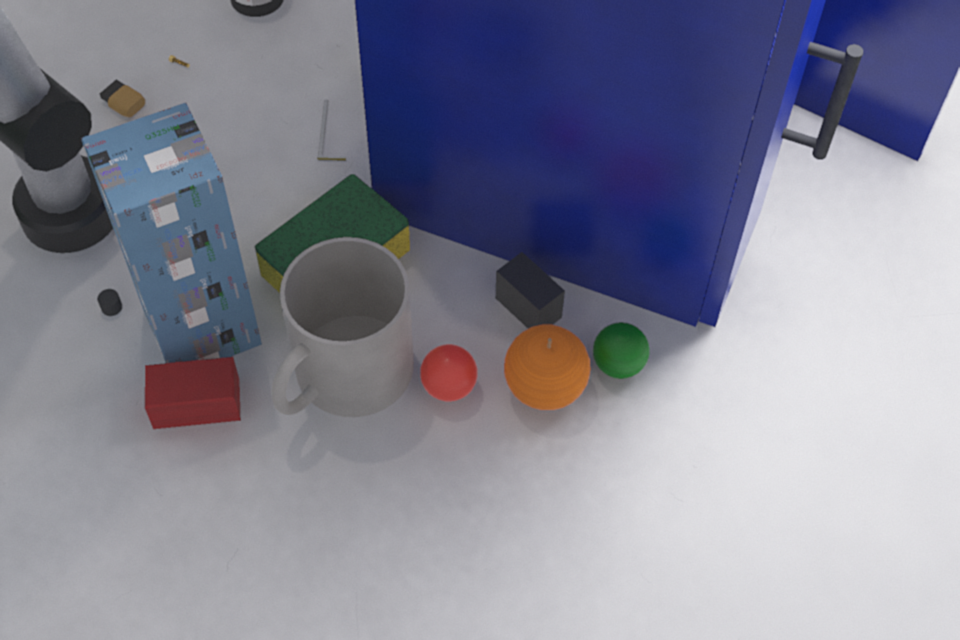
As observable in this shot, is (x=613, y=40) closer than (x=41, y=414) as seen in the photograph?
Yes

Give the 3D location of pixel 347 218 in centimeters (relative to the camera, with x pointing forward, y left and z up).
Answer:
(108.6, 10.4, 7.9)

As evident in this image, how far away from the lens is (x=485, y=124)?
3.237ft

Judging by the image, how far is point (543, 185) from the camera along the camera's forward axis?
1.02 metres

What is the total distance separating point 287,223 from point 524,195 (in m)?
0.19

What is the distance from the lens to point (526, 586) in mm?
970

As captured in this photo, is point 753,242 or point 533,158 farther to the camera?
point 753,242

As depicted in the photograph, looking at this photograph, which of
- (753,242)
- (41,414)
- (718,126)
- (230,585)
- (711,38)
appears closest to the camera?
(711,38)

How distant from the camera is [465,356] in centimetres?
102.4

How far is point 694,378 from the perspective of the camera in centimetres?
106.0

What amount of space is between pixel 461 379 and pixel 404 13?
267mm

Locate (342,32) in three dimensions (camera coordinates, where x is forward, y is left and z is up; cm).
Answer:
(124.7, 12.3, 25.8)

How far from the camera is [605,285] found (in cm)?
108.9

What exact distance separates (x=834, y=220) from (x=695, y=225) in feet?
0.69

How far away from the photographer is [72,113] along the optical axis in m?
1.01

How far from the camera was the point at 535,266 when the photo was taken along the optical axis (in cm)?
106.7

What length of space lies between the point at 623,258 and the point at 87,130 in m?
0.41

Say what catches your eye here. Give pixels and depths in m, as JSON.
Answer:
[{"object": "block", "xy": [192, 393], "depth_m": 1.008}, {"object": "box", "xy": [176, 234], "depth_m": 0.919}]
